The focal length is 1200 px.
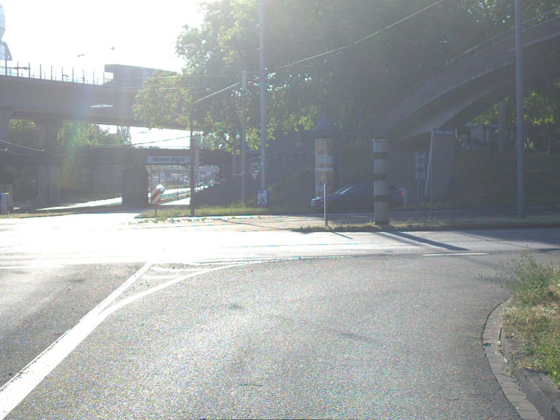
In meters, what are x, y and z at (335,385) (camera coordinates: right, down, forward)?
(0.41, 1.29, 8.91)

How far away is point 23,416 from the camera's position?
25.5 ft

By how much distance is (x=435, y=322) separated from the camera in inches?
518

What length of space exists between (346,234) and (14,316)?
18.5 m

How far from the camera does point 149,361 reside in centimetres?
1006

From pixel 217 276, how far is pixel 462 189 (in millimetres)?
57342

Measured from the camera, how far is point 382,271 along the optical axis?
20.0 meters

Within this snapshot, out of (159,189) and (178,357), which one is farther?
(159,189)

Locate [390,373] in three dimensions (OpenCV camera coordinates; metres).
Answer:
(0.89, 1.30, 9.63)

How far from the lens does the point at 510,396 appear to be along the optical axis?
8.77 meters

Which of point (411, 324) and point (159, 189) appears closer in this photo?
point (411, 324)

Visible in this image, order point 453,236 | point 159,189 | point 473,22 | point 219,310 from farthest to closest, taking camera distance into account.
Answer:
point 473,22
point 159,189
point 453,236
point 219,310

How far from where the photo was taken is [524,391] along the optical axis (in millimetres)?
8912

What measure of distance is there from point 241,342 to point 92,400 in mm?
3265

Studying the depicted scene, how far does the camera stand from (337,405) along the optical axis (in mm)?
8219

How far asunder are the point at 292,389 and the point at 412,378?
1073mm

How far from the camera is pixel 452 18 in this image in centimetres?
7430

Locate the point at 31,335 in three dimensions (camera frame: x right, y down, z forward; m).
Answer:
(-2.43, 1.22, 11.71)

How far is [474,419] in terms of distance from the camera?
7.83m

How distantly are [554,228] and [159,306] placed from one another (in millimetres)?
21049

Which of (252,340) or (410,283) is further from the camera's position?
(410,283)

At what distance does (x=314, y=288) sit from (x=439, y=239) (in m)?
12.9

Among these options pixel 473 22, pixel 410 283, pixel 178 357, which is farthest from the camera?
pixel 473 22
